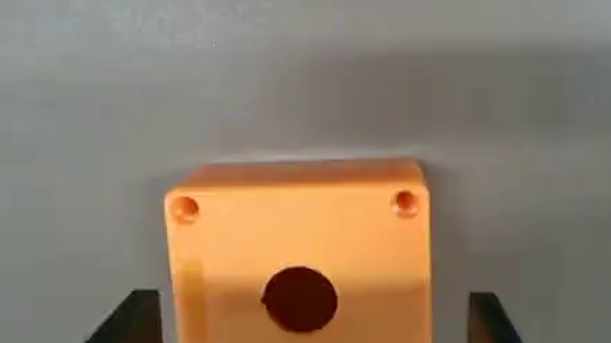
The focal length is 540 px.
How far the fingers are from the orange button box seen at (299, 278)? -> 0.9 cm.
